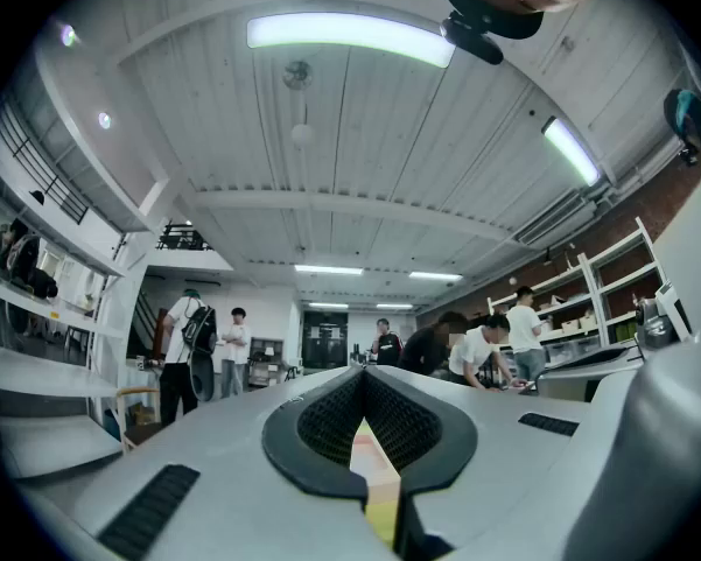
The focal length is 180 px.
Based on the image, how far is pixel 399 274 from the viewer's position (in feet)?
13.508

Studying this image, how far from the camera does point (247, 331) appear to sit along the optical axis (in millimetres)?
2789

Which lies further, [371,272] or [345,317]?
[345,317]

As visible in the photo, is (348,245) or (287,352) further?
(287,352)

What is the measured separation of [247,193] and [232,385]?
290.2 cm

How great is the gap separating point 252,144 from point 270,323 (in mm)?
3987

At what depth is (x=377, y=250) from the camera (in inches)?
125.73

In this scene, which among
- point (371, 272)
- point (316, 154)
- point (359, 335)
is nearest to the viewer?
point (316, 154)

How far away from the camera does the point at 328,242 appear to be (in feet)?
9.778

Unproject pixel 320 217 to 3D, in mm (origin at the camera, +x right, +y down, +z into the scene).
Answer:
(-439, -905, 2435)

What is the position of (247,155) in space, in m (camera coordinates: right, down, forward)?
(-1.094, -1.307, 1.488)

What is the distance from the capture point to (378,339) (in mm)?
3059

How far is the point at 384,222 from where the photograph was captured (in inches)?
97.74

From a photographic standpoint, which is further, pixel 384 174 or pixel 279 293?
pixel 279 293

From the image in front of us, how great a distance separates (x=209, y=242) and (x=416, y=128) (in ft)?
10.826

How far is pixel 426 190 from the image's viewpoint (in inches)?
74.74

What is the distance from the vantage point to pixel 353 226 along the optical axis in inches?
102.57

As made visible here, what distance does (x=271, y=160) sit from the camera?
157.4cm

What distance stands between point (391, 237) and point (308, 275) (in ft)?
7.574

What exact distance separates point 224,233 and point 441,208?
11.453 feet

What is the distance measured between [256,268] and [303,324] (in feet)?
7.770

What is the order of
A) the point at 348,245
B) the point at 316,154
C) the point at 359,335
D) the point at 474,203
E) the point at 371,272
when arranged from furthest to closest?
the point at 359,335
the point at 371,272
the point at 348,245
the point at 474,203
the point at 316,154

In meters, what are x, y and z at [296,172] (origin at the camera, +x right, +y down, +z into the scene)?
(-0.605, -1.201, 1.740)
